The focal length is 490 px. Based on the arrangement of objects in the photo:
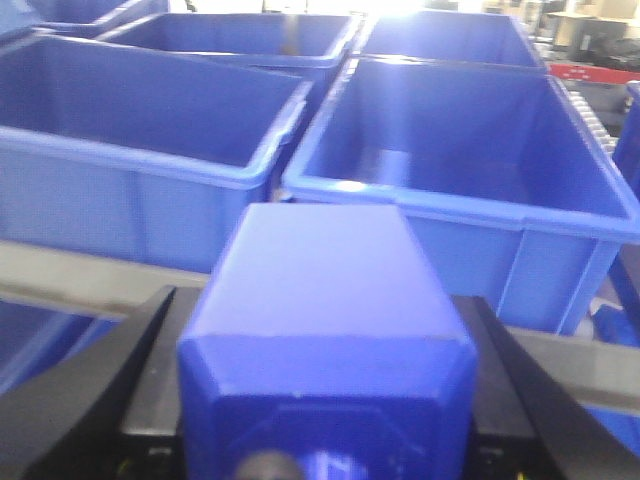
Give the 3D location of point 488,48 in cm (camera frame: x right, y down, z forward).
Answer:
(43.3, -40.7, 119.6)

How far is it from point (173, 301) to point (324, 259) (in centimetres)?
3.8

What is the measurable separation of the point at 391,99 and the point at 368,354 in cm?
83.8

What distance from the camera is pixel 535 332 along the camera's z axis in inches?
20.64

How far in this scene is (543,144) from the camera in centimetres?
75.4

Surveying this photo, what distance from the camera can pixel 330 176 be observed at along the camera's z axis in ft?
2.313

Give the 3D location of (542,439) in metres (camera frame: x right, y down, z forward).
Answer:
(0.033, 0.031, 0.070)

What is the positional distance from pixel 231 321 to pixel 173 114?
808 mm

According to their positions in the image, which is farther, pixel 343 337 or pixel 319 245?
pixel 319 245

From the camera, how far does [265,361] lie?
0.229 ft

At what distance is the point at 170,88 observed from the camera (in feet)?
2.664

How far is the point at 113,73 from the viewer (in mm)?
822

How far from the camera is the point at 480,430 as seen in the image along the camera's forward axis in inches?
2.91

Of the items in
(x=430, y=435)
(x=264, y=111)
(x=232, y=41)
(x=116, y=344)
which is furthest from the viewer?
(x=232, y=41)

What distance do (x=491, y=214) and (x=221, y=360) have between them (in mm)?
420

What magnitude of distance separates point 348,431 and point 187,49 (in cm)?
114.6

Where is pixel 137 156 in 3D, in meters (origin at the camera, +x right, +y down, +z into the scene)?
(-0.169, -0.061, 0.491)

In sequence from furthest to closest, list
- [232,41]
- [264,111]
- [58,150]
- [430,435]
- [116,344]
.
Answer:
1. [232,41]
2. [264,111]
3. [58,150]
4. [116,344]
5. [430,435]

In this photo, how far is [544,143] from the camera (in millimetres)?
749

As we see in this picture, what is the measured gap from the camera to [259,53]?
3.555ft

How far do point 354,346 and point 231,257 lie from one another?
1.35 inches

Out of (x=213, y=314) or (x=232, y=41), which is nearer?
(x=213, y=314)

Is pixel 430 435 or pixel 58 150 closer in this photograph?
pixel 430 435
